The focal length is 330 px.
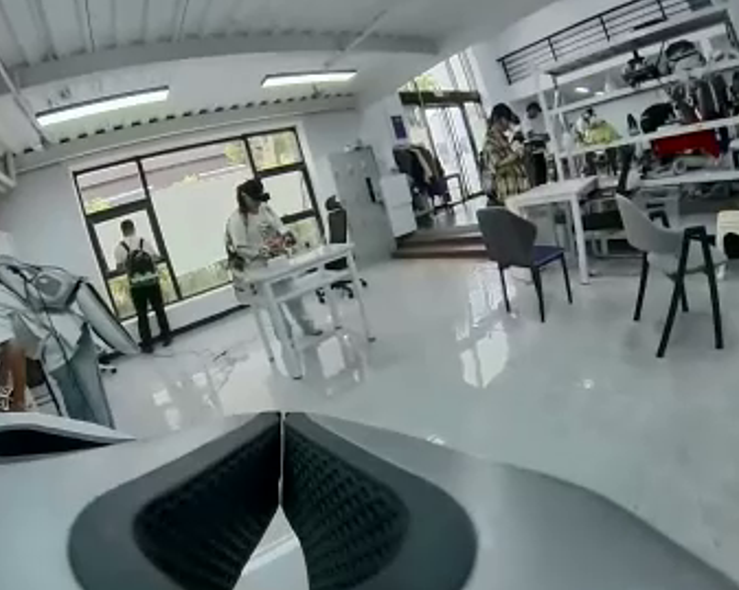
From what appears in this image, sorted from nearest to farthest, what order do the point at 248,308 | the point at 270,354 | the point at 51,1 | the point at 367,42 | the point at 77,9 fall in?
the point at 51,1, the point at 77,9, the point at 270,354, the point at 367,42, the point at 248,308

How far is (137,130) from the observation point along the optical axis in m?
3.16

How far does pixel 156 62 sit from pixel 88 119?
5.071ft

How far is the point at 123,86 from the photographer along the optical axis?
7.342ft

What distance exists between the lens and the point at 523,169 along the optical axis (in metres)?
2.83

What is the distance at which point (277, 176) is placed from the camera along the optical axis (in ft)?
14.51

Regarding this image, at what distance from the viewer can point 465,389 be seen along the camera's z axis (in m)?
1.79

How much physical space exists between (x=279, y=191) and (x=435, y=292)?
2.65 metres

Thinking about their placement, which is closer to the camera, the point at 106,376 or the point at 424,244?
the point at 106,376

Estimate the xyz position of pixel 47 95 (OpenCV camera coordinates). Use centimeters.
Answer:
(-274.0, -173.6, 169.7)

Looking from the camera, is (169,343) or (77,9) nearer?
(77,9)

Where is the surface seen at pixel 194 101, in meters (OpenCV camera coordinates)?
(-2.087, -2.398, 3.280)

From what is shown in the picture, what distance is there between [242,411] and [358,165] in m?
4.08

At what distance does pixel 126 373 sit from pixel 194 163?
3.01m

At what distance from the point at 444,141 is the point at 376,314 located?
361.6 centimetres

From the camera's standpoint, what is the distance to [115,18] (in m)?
1.36

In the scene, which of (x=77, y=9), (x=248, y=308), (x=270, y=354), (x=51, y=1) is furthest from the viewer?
(x=248, y=308)

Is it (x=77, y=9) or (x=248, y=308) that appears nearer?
(x=77, y=9)

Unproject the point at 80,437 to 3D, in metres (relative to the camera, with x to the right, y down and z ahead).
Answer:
(-0.152, 0.085, 0.133)

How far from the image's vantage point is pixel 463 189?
18.101 feet

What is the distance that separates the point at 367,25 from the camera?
287.2 cm

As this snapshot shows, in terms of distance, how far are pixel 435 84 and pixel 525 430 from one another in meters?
5.47

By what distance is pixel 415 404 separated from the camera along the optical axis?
1.76 m
